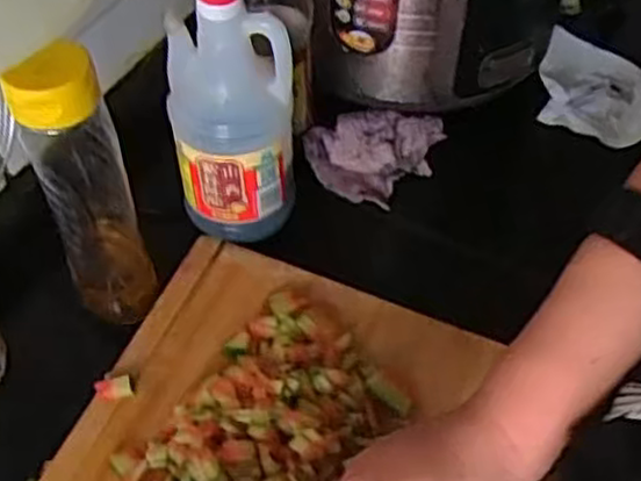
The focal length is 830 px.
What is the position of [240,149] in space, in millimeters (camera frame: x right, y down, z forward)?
(-54, -62, 561)

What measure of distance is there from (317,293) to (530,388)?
0.814 ft

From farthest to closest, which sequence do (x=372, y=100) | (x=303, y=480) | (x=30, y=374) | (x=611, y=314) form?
(x=372, y=100), (x=30, y=374), (x=303, y=480), (x=611, y=314)

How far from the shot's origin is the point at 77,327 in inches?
25.17

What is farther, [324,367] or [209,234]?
[209,234]

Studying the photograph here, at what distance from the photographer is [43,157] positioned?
55.3 cm

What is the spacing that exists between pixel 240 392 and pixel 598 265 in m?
0.248

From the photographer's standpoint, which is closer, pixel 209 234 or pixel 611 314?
pixel 611 314

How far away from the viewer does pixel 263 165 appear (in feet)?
1.922

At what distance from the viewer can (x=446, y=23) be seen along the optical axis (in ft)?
2.086

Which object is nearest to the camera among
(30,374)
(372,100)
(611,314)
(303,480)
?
(611,314)

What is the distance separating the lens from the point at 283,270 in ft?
2.030

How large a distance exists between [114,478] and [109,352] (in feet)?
0.455

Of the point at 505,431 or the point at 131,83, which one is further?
the point at 131,83

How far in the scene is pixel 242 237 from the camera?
2.094 feet

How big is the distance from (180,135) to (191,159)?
0.021m

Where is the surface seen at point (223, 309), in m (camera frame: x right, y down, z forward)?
(-0.070, 0.050, 0.604)

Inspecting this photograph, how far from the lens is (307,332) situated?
57.9 centimetres

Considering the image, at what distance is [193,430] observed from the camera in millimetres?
520

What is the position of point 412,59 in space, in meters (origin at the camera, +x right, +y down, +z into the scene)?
(0.074, -0.144, 0.661)

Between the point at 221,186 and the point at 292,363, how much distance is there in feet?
0.449

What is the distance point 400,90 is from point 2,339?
0.362 meters

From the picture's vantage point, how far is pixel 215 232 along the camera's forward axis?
0.639 metres
